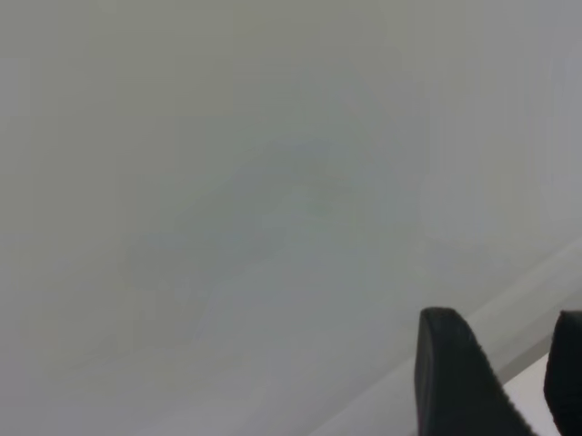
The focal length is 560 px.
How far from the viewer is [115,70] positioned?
29.6 centimetres

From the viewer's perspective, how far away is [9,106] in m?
0.282

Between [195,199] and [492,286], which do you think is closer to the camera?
[195,199]

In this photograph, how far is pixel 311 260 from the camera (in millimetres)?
430

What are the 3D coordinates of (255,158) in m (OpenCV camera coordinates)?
(-0.027, -0.043, 0.361)

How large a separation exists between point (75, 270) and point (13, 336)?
5.7cm

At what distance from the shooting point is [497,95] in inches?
17.17

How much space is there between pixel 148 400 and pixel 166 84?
24.3cm

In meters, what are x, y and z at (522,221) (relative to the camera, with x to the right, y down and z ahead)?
(0.214, -0.004, 0.534)

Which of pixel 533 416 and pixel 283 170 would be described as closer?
pixel 283 170

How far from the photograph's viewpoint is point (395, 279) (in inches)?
19.34

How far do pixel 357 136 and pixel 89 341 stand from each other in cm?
22.9

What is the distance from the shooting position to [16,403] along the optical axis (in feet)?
1.217

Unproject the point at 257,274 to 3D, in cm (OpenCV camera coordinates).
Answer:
(-2.9, 3.7, 41.2)

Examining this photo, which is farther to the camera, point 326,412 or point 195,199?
point 326,412

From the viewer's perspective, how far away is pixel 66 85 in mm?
289

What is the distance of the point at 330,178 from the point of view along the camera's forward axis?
0.398 metres

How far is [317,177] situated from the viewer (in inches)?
15.44

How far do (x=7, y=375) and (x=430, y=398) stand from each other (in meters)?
0.346

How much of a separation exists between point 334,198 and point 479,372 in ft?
1.043

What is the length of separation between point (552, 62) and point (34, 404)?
1.506 ft
